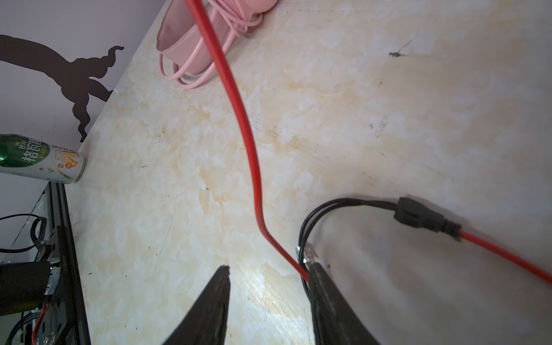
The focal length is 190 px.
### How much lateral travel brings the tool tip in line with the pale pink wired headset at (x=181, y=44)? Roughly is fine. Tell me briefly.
It's 10 centimetres to the left.

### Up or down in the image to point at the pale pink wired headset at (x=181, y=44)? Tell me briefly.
That's a move up.

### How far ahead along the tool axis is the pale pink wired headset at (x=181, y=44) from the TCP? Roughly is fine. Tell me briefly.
It's 20 centimetres.

